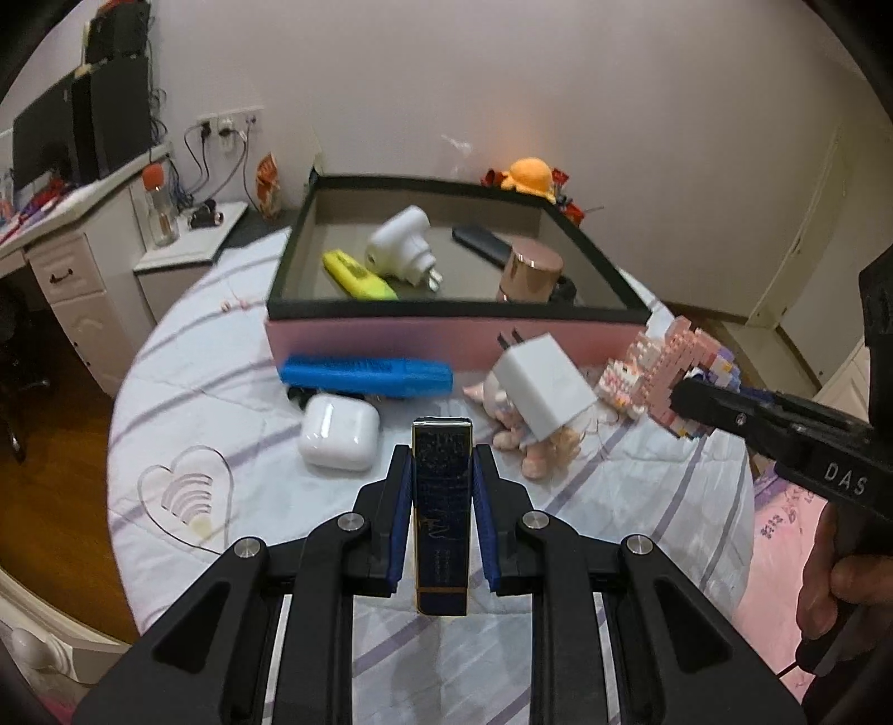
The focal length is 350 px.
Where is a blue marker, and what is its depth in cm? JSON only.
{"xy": [366, 376], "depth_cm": 19.4}
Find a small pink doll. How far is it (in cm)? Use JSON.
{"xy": [536, 452], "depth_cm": 19.4}
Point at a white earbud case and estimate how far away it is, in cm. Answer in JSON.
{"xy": [338, 433], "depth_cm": 17.5}
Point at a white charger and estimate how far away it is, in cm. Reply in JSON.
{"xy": [545, 393], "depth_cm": 17.2}
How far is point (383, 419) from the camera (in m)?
0.21
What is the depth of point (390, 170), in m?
1.04
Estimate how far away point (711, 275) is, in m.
1.64
